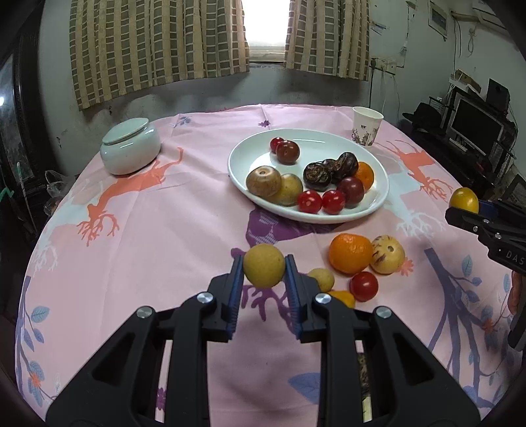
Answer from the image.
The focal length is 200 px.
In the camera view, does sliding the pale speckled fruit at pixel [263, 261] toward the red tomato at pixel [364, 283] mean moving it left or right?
right

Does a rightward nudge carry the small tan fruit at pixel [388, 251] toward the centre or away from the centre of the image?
away from the centre

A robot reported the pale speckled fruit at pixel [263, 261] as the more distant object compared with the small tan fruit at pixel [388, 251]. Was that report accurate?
no

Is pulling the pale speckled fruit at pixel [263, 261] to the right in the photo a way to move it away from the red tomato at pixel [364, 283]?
no

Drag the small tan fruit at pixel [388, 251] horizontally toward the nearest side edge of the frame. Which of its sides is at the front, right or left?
right

